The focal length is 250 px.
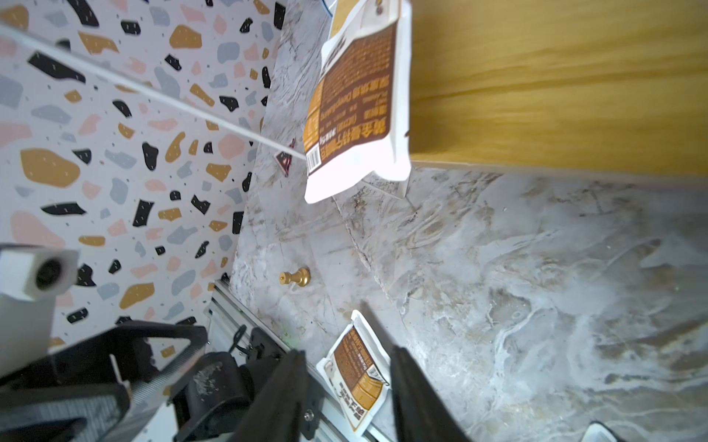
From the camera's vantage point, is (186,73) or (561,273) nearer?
(561,273)

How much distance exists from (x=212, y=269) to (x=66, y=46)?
449 mm

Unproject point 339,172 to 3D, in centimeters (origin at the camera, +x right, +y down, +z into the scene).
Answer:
(-0.5, -2.3, 12.8)

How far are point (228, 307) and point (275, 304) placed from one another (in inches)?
7.19

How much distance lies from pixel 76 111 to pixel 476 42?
60.6 cm

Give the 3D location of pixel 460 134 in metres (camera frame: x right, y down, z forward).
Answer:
(0.052, -0.037, 0.117)

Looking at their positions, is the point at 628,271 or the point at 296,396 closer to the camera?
the point at 296,396

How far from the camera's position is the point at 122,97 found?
453mm

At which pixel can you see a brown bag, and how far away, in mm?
[352, 115], 117 mm

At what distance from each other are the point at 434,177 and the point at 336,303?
0.701 feet

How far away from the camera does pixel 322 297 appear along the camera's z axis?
0.38 m

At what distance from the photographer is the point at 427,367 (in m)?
0.27

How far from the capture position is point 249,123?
620 mm

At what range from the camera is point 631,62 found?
0.08 m

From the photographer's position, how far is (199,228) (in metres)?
0.58

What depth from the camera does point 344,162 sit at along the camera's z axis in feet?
0.40

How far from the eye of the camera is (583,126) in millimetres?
89

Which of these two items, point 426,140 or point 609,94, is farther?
point 426,140
